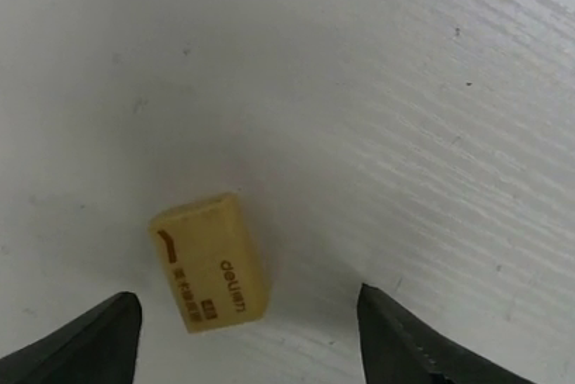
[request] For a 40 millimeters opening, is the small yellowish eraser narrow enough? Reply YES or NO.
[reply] YES
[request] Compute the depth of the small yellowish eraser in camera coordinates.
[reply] 144 millimeters
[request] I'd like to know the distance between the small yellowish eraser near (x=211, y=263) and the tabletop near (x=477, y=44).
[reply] 84 millimeters
